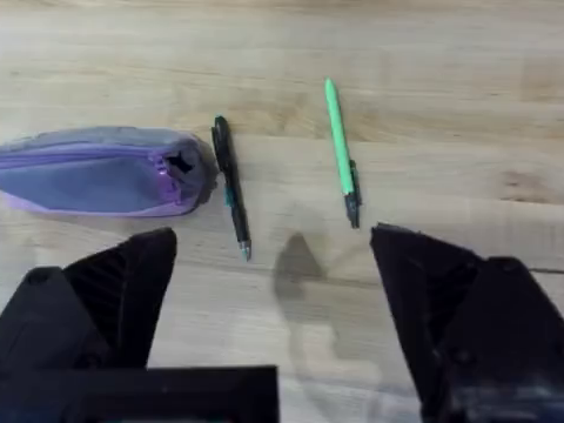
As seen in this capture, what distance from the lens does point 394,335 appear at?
38.7cm

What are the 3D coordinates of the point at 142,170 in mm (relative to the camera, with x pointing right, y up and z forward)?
(-118, 35, 362)

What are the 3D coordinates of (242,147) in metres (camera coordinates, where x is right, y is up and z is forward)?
(-0.039, 0.064, 0.428)

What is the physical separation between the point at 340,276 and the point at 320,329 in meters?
0.052

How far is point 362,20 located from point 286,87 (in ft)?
0.325

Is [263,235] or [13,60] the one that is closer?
[263,235]

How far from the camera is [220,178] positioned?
1.405 feet

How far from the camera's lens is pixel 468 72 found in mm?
401

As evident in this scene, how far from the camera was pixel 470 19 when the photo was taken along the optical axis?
406 millimetres

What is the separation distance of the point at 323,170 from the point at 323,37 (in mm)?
136

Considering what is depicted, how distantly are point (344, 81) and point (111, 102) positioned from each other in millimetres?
249

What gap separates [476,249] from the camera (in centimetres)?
38.5

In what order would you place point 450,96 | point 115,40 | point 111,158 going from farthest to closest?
point 115,40 > point 450,96 > point 111,158

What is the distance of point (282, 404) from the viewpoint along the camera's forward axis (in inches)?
15.53

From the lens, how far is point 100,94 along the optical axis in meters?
0.460

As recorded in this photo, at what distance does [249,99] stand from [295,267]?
174 mm

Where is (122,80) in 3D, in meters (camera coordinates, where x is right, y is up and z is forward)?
(-0.172, 0.142, 0.458)

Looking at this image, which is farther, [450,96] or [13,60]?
[13,60]

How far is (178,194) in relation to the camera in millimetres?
380

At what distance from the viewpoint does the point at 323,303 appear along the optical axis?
400 mm

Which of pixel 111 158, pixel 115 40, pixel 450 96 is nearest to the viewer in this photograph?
pixel 111 158

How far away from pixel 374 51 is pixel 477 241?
0.666ft
